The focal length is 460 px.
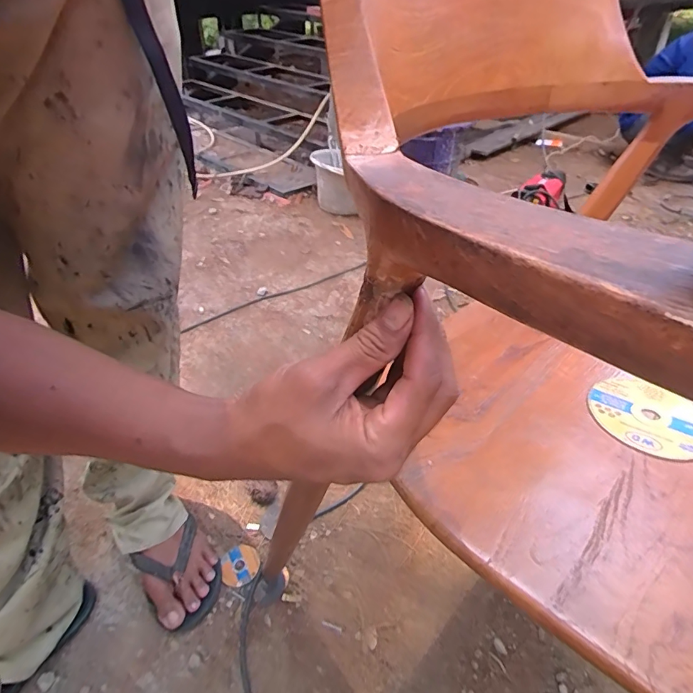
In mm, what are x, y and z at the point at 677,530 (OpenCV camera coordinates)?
(230, 128, 318)

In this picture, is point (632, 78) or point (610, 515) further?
point (632, 78)

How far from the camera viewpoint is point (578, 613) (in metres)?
0.262

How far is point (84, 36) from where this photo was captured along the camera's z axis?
1.241ft

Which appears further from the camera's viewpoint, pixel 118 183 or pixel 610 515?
pixel 118 183

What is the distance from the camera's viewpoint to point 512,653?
0.643 metres

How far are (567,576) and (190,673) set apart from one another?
56.8 centimetres

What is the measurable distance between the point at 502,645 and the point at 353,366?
63.0cm

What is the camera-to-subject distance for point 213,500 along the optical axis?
84.1 cm

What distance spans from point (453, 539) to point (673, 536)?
15.4cm

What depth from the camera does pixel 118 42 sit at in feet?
1.283

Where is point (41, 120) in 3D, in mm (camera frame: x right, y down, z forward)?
(-269, -200, 404)

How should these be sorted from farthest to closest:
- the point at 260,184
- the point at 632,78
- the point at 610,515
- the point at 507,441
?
the point at 260,184 → the point at 632,78 → the point at 507,441 → the point at 610,515

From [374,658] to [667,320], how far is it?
0.674m

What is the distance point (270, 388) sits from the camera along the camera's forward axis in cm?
23.2

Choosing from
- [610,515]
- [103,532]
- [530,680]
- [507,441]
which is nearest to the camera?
[610,515]

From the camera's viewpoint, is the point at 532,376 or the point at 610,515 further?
the point at 532,376

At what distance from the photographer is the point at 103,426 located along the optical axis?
0.258 metres

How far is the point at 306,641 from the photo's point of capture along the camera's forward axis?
0.652 meters

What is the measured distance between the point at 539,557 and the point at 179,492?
27.71 inches

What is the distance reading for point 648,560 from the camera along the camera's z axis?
0.974ft

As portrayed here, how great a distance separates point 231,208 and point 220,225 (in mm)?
170

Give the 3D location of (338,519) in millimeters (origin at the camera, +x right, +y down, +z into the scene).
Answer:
(-15, 306, 806)
